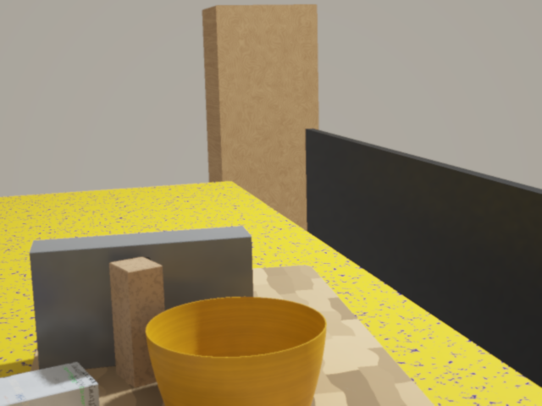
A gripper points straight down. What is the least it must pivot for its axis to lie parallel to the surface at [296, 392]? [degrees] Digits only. 13
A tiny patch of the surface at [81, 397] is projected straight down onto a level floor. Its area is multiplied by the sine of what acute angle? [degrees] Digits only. 0
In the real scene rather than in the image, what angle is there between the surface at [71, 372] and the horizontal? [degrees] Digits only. 0
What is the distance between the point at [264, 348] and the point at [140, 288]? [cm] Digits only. 13.2
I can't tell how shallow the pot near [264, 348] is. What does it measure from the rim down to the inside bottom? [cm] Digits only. 6.3
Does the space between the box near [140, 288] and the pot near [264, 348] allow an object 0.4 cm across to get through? Yes.
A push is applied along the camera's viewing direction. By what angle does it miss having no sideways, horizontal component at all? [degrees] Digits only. 79
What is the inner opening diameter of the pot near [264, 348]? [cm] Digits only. 15.1
